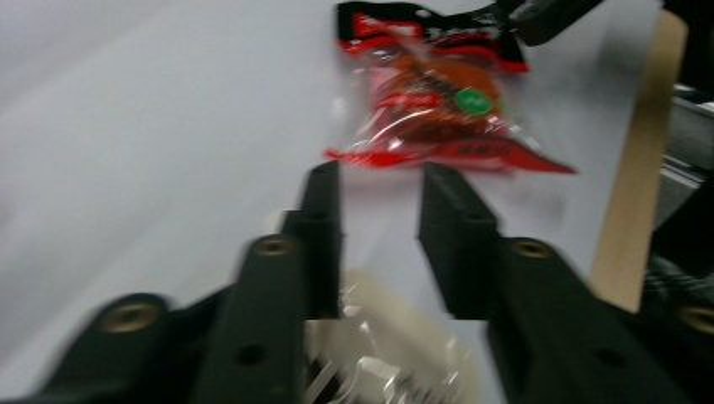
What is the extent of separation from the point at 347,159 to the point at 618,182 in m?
0.15

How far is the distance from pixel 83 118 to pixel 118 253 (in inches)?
3.13

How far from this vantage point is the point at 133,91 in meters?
0.19

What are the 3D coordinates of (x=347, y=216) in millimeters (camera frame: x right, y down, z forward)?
(-4, 6, 164)

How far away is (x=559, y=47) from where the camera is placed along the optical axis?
25.7cm

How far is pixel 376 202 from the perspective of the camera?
16.9 centimetres

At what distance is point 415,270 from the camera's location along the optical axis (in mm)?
154

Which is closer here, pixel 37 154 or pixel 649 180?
pixel 37 154

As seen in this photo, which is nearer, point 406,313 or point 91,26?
point 406,313

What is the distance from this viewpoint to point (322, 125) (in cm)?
19.1

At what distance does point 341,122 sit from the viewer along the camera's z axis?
0.19m

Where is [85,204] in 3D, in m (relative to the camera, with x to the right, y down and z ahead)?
(-0.115, 0.001, 0.153)

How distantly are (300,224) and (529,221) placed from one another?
0.13 metres

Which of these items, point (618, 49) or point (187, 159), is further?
point (618, 49)

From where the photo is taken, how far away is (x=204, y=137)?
0.18 meters

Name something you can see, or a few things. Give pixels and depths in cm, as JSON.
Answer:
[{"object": "pale packet", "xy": [383, 354], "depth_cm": 11.9}]

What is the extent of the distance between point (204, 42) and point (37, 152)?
10.4 centimetres

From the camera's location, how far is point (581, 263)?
165 mm
